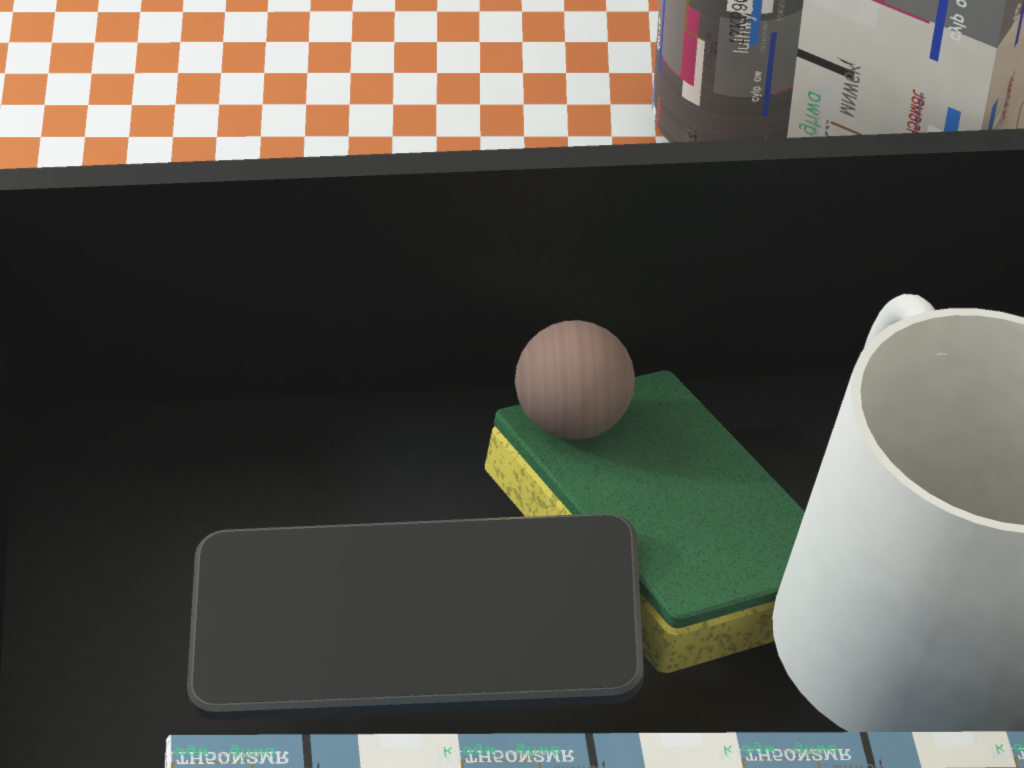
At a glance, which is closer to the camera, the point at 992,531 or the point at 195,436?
the point at 992,531

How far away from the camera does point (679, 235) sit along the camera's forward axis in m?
1.03

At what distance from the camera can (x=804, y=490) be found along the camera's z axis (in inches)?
41.72

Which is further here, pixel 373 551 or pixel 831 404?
pixel 831 404

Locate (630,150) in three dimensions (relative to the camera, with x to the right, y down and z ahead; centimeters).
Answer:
(3.9, -7.8, 100.0)

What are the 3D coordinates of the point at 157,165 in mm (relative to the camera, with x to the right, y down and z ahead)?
(-117, -72, 994)

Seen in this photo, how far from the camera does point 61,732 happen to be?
3.267 ft

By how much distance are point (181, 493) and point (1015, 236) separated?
0.996 ft

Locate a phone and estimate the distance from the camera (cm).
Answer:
(415, 617), 94.9 cm

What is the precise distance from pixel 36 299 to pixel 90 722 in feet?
0.48

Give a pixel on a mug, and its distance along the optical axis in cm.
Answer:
(903, 560), 87.6 cm

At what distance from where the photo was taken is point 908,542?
2.857 ft

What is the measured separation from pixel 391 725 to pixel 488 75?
30.2 cm

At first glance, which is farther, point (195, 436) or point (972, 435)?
point (195, 436)

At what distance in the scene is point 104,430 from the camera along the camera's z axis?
1.07 m

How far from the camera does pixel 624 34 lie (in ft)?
3.94

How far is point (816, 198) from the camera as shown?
3.332 ft

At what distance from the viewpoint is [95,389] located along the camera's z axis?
1.07 meters

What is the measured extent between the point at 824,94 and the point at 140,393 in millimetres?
265
